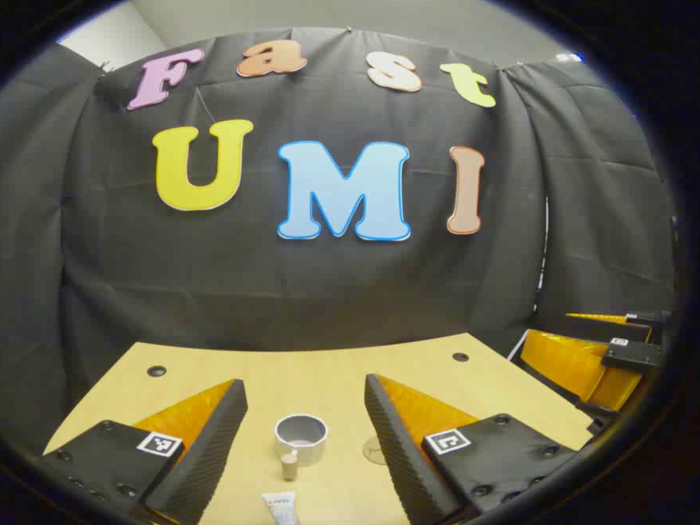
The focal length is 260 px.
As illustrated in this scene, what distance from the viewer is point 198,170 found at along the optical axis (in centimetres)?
67.4

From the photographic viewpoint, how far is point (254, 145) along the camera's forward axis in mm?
711

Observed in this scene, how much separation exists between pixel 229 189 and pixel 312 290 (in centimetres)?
46.8

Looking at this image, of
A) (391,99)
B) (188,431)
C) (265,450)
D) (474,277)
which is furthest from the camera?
(474,277)

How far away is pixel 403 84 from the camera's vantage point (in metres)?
0.755

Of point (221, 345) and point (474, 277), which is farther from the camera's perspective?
point (474, 277)

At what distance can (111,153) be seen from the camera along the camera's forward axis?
1.821 feet

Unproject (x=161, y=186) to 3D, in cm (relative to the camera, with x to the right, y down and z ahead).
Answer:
(-62.8, -30.2, 64.2)

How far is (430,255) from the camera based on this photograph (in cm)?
89.7

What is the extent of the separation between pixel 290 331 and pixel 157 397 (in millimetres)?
497

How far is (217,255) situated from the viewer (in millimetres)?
731

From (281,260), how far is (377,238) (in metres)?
0.329

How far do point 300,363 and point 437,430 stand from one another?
1.957 feet

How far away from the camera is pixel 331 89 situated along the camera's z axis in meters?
0.726

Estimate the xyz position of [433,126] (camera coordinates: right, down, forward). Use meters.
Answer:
(0.364, -0.611, 0.834)

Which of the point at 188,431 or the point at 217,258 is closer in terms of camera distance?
the point at 188,431

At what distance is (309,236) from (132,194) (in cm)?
68.2

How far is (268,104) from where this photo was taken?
694 millimetres

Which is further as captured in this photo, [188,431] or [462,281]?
[462,281]

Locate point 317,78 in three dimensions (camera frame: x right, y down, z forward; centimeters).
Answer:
(-8.1, -79.7, 70.9)

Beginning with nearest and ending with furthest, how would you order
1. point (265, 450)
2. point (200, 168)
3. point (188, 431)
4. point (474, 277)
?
point (188, 431) < point (265, 450) < point (200, 168) < point (474, 277)

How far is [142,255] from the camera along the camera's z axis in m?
0.652

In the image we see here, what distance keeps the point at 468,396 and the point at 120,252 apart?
3.869ft
